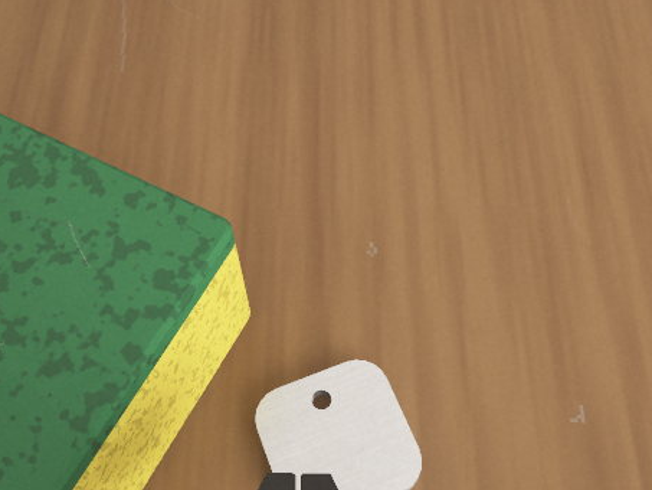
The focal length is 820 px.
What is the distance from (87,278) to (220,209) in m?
0.06

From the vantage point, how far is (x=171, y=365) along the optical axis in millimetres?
144

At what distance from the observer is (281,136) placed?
0.20 meters

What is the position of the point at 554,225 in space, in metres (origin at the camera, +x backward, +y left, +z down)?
(-0.187, -0.052, -0.004)

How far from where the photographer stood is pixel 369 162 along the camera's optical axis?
196mm

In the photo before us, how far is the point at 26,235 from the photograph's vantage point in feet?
0.47

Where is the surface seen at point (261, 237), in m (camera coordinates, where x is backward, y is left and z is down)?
(-0.186, 0.015, -0.002)

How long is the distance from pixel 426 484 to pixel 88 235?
3.11 inches

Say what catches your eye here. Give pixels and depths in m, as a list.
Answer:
- key [346,447]: 0.160 m
- sponge [25,346]: 0.133 m

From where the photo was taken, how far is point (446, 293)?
0.18 meters

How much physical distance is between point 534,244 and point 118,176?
9.3 centimetres

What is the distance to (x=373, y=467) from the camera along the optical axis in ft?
0.52

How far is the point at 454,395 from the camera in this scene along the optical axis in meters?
0.17

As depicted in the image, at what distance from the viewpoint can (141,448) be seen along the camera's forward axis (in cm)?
14.7
